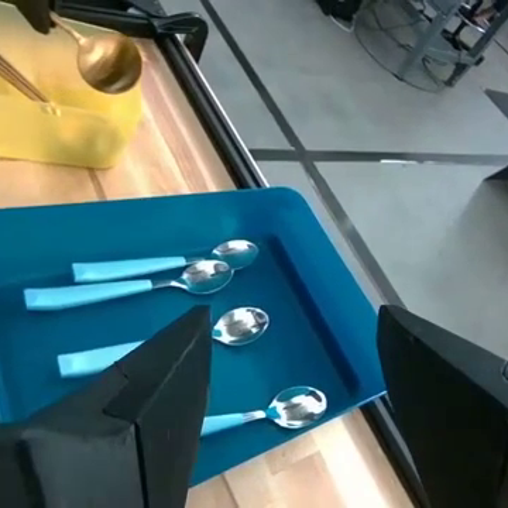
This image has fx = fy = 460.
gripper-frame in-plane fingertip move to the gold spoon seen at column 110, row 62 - left: 13.3 cm, up: 6.7 cm
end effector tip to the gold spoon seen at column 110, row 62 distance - 33.4 cm
